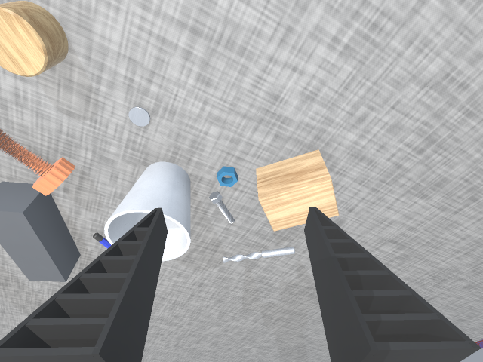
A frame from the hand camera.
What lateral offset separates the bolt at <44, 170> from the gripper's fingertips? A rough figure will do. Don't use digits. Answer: left by eighteen centimetres
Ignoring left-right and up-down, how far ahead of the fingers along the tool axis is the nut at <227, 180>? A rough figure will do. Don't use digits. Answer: fourteen centimetres
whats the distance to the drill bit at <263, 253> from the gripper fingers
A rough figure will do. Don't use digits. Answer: twenty-six centimetres
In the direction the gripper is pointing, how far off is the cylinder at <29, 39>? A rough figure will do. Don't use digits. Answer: eleven centimetres
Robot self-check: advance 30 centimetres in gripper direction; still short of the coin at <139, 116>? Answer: no
